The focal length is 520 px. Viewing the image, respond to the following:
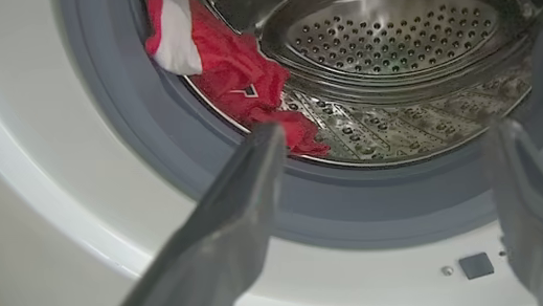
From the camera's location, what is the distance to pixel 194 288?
8.2 cm

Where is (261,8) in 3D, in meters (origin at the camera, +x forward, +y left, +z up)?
(0.710, 0.015, 0.195)

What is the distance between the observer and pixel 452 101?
672 mm

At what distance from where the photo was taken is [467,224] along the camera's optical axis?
1.186 feet

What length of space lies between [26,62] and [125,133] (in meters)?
0.073

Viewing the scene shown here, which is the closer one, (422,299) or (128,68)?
(128,68)

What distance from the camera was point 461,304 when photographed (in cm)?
40.4

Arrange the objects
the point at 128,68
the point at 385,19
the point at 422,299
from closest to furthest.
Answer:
the point at 128,68 < the point at 422,299 < the point at 385,19

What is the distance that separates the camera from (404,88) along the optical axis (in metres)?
0.726

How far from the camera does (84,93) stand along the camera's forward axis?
366 mm

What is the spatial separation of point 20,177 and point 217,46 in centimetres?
16.0

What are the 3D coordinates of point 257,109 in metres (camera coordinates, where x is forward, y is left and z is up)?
(0.475, 0.012, 0.039)

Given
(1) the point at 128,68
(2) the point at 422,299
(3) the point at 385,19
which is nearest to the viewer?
(1) the point at 128,68

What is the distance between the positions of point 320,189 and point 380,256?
2.78 inches

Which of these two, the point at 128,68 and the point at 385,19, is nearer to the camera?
the point at 128,68

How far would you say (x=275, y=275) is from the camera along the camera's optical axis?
0.436 metres

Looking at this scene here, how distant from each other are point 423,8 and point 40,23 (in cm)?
48.3

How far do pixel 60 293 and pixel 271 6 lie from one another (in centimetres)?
42.2

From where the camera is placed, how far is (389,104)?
28.34 inches

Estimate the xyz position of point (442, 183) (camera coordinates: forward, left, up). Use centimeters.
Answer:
(38.6, -13.0, -2.5)

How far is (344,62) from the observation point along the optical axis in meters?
0.739

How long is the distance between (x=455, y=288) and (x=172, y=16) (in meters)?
0.303
